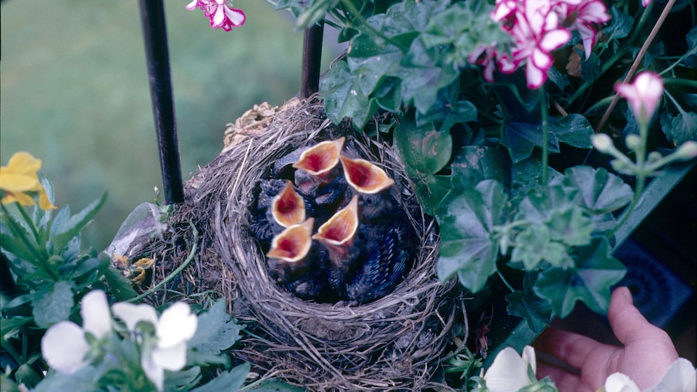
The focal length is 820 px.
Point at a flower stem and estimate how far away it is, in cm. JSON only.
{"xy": [544, 134], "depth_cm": 42.0}
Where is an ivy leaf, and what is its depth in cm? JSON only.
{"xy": [471, 233], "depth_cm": 42.5}
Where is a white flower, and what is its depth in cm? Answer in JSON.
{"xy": [73, 336], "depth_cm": 36.3}
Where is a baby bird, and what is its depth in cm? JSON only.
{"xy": [322, 173], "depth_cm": 51.3}
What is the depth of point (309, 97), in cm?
56.6
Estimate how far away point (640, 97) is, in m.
0.37
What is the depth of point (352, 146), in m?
0.55
